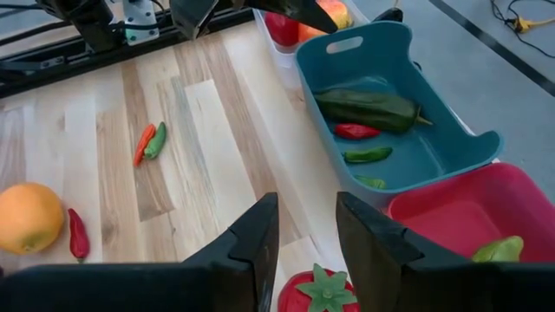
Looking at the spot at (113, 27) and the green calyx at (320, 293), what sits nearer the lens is the green calyx at (320, 293).
